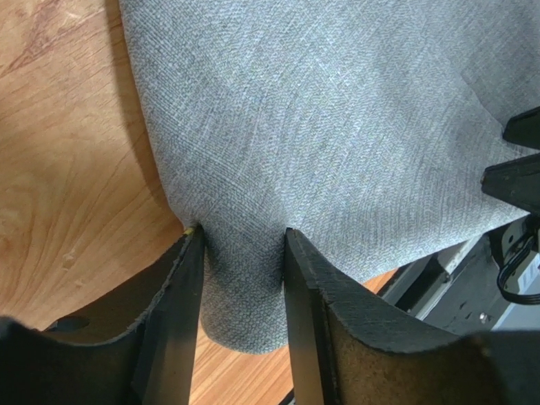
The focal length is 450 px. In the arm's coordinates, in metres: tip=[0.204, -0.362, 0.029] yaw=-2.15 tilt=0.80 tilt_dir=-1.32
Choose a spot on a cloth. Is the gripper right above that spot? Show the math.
Cloth: at (336, 48)
Where the gripper would land: (243, 239)
Offset right in the image ≈ 0.049 m
Offset up in the image ≈ 0.061 m
Image right, in the arm's axes = (cos(yaw), sin(yaw)) = (cos(-2.15), sin(-2.15)) = (-0.547, -0.837)
Image up, in the arm's axes = (-sin(yaw), cos(yaw)) = (0.837, -0.547)
Move = offset right × image right + offset up × image up = 0.049 × (-0.547, -0.837) + 0.061 × (0.837, -0.547) = (0.024, -0.074) m
Target = tip + move = (0.204, -0.362) + (0.024, -0.074) = (0.228, -0.436) m
Length of the move = √(0.024² + (-0.074)²) = 0.078 m
Lined up (within 0.02 m)? 0.078 ≥ 0.02, so no
